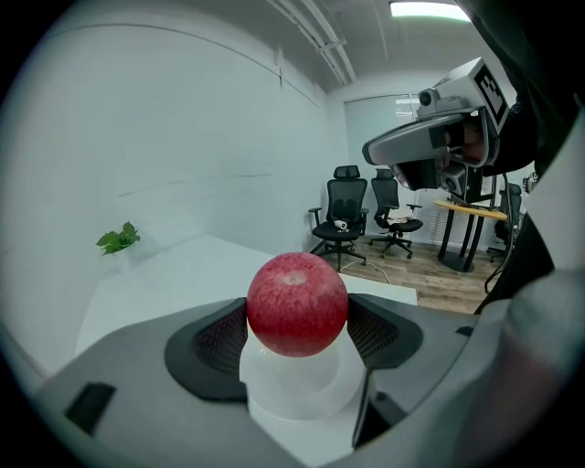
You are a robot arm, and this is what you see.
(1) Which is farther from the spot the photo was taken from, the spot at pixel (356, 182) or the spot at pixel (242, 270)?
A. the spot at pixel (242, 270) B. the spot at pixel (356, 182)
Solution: B
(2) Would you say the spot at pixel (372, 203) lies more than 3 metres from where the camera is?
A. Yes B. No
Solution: B
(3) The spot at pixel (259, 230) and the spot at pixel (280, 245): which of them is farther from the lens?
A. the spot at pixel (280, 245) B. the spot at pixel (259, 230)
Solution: A
